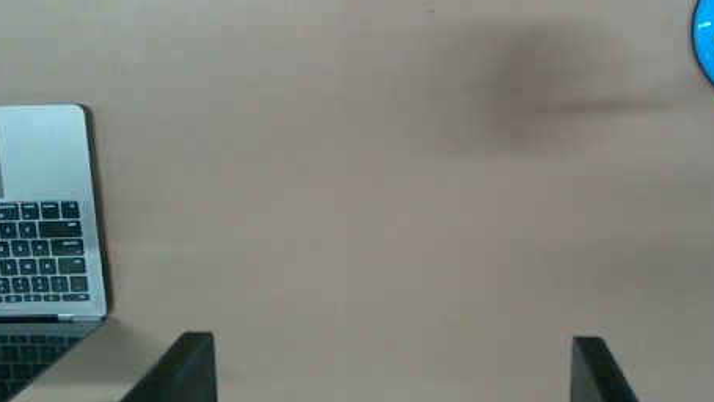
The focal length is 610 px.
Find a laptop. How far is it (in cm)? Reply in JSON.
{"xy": [18, 263], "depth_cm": 58.3}
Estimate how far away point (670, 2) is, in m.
0.556
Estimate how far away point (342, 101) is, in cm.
56.9
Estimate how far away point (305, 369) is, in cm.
60.7
